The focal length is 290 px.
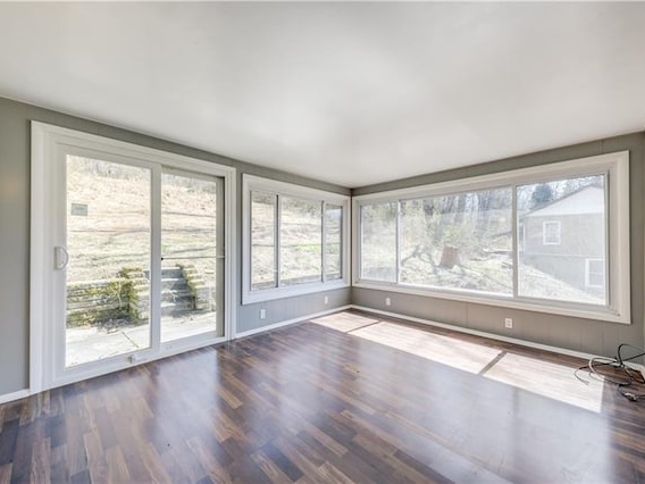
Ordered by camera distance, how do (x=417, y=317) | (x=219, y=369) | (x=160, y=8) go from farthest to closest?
1. (x=417, y=317)
2. (x=219, y=369)
3. (x=160, y=8)

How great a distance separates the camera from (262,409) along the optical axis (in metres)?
2.23

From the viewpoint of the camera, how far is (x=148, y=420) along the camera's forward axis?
210 centimetres

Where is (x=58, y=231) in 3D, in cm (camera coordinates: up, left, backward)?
(10, 237, -259)

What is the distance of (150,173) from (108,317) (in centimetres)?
156

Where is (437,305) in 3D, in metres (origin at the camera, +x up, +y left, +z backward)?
(-0.99, -1.81, -4.48)

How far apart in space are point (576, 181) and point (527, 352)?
2.09m

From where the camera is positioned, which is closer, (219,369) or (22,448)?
(22,448)

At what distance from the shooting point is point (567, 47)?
64.9 inches

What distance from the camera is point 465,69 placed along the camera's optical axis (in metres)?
1.87

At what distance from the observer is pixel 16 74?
201 centimetres

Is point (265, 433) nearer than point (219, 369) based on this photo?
Yes

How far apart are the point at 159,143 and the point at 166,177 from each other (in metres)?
0.37

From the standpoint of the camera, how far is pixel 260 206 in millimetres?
4304

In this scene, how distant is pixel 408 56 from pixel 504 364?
10.2 feet

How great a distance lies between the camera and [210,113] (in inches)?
101

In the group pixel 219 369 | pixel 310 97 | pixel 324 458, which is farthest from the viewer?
pixel 219 369

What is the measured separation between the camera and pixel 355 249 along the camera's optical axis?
5.69 meters

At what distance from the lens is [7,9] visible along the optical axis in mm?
1446

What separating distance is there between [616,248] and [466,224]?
160 cm

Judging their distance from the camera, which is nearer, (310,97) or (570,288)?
(310,97)

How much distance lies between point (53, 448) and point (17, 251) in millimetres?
1585

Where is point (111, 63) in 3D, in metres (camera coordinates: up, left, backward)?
(1.16, 1.36, -1.86)
